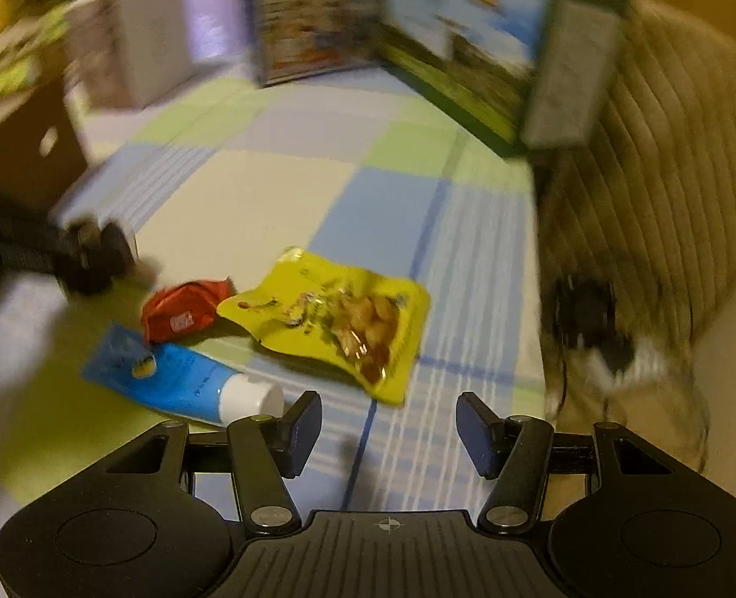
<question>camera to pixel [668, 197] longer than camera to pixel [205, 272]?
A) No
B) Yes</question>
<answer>B</answer>
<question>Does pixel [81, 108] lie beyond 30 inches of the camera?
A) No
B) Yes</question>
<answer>A</answer>
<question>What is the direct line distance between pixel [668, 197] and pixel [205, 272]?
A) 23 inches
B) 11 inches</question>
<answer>A</answer>
